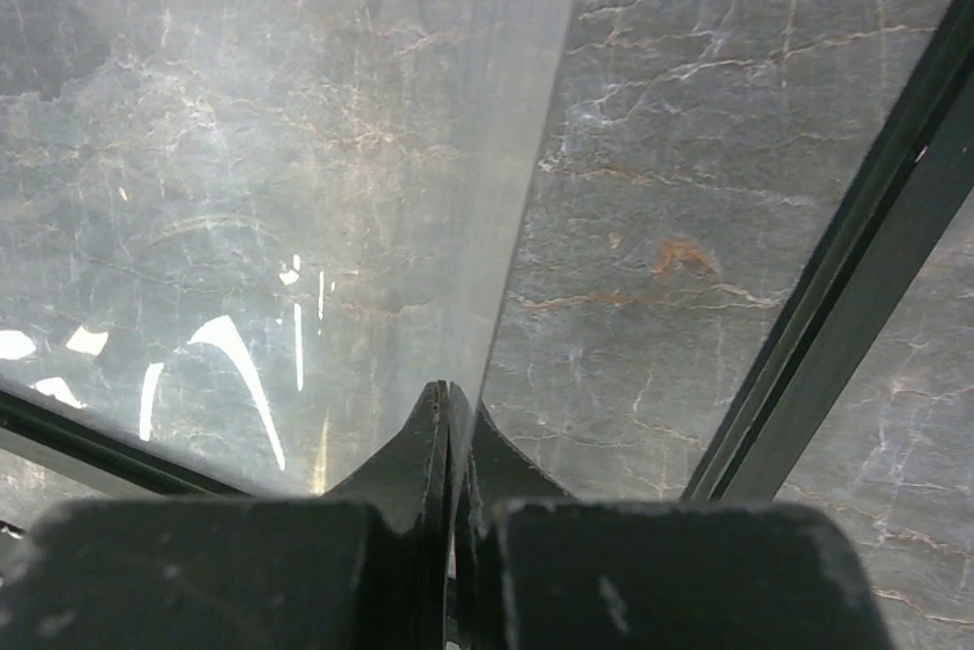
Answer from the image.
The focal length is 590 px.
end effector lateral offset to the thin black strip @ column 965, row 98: 13 centimetres to the right.
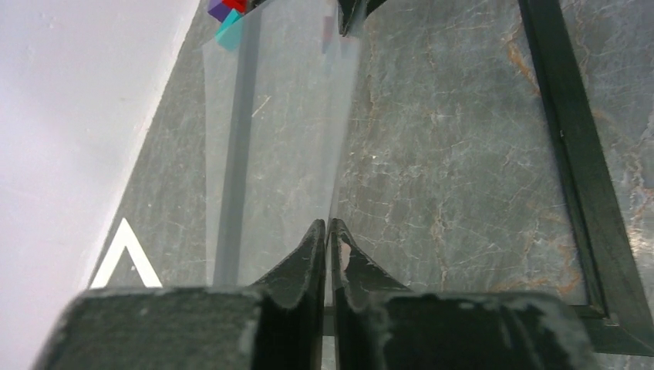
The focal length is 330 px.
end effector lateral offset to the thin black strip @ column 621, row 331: 14 centimetres to the right.
